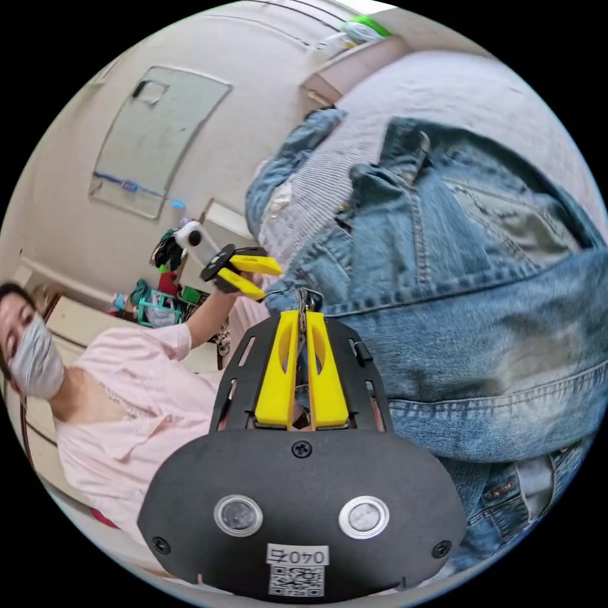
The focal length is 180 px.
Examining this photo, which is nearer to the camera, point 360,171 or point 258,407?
point 258,407

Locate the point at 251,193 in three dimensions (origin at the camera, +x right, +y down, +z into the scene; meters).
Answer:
(-0.238, -0.517, 0.663)

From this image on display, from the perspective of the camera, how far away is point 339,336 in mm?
93

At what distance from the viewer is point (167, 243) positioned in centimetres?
101.6

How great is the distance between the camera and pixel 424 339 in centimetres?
12.8

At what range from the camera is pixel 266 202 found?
0.58 meters

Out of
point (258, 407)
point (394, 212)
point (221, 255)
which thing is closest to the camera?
point (258, 407)

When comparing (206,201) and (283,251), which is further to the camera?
(206,201)

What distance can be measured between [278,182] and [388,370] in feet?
2.27

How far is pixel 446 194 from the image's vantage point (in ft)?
0.47

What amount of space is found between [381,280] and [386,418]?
15.2 cm

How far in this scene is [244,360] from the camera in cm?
8.0

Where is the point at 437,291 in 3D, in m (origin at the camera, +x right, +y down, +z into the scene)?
(0.115, -0.017, 0.128)

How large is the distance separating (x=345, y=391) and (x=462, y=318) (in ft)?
0.40

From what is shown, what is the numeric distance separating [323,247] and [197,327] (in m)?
0.39

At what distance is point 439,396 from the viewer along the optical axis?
110mm

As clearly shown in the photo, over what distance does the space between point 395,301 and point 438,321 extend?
0.04 meters

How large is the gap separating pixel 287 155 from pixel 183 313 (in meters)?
1.69

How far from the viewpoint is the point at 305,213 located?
37.9 centimetres

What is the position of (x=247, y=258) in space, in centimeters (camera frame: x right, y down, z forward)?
(-8.5, -7.9, 25.0)

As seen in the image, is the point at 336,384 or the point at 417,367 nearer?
the point at 336,384

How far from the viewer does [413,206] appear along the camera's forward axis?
0.17m

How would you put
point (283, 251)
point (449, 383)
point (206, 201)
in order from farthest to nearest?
1. point (206, 201)
2. point (283, 251)
3. point (449, 383)
